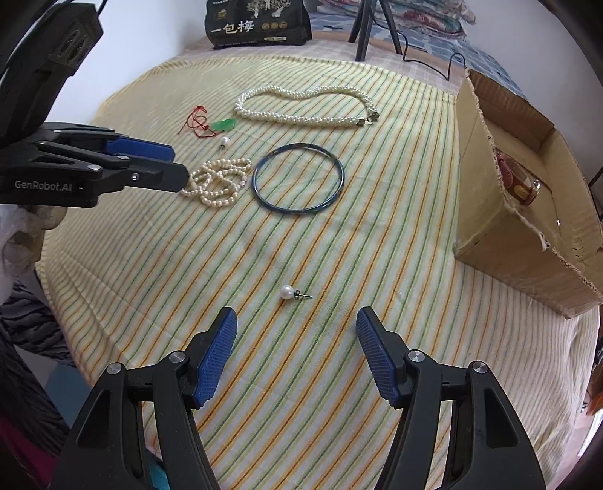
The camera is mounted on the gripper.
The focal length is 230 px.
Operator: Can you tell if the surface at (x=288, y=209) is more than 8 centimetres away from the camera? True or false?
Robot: true
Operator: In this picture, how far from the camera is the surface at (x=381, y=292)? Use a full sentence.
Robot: In this image, the depth of the surface at (x=381, y=292) is roughly 12.8 centimetres.
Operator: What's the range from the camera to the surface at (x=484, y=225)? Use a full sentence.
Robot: Measured from the camera, the surface at (x=484, y=225) is 9.8 centimetres away.
